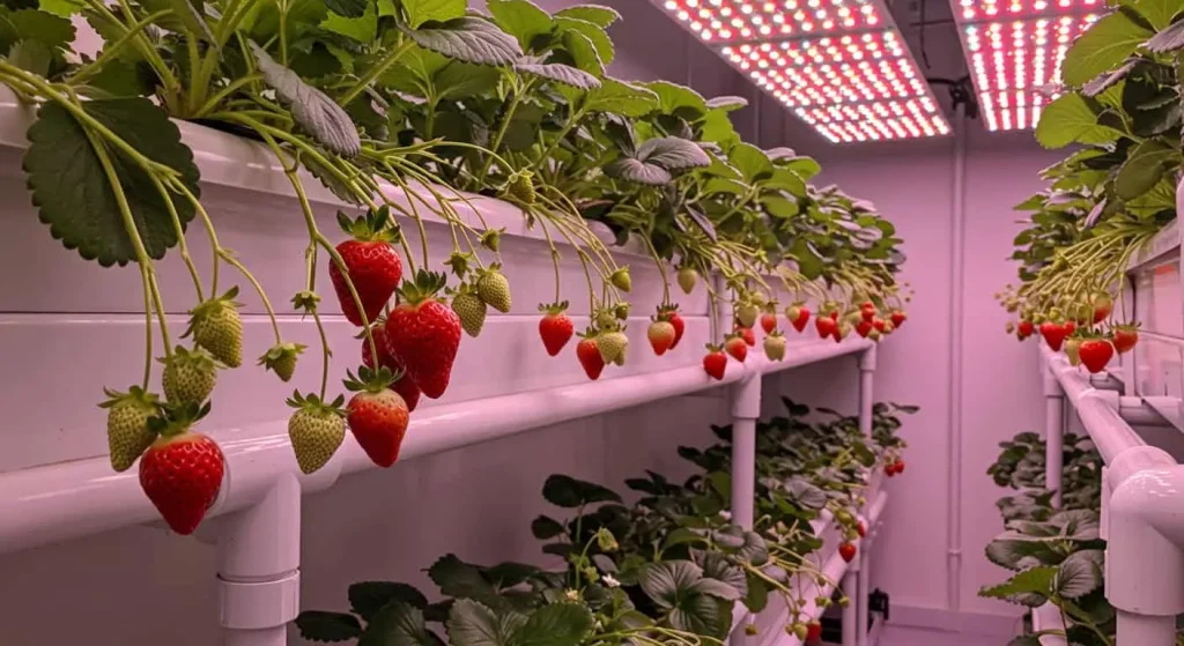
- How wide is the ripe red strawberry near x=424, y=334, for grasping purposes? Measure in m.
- Something like 0.032m.
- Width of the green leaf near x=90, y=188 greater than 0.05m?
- Yes.
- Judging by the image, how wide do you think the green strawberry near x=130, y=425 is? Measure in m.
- Something like 0.019m.
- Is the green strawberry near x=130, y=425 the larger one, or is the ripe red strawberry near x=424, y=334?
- the ripe red strawberry
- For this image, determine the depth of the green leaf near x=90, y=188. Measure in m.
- 0.599m or so.
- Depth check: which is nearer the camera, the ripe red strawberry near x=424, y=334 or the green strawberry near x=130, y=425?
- That's the green strawberry.
